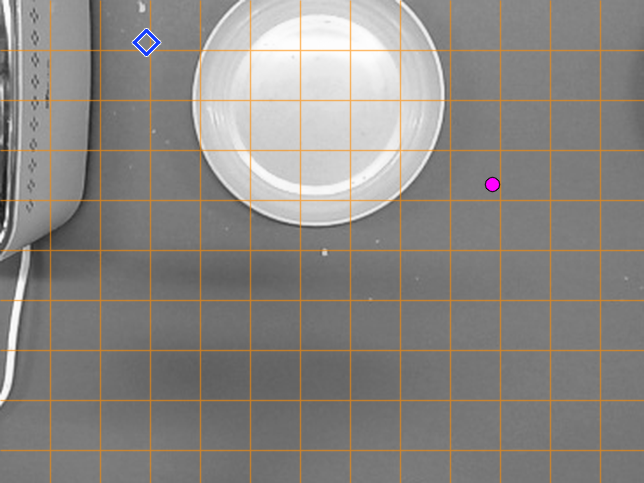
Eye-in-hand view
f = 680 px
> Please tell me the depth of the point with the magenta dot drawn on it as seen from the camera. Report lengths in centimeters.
58.7 cm
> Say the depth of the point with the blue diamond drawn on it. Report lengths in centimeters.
54.1 cm
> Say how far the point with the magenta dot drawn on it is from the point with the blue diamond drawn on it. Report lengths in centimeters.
31.0 cm
